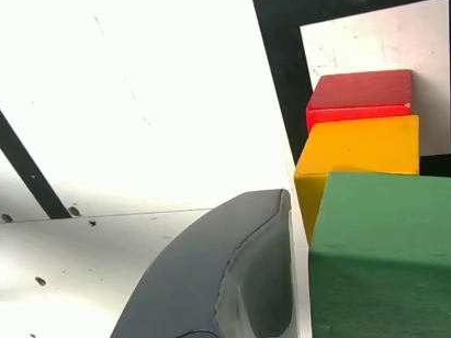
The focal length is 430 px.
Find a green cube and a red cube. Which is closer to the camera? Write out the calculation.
Green cube: pixel (389, 267), depth ≈ 10.0 cm
Red cube: pixel (360, 87), depth ≈ 17.9 cm
Compare the depths: 10.0 < 17.9
Closer: green cube
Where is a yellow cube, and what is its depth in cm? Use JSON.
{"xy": [360, 151], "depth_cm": 14.6}
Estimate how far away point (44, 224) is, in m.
0.310
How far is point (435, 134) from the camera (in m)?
0.205
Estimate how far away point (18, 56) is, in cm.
22.8
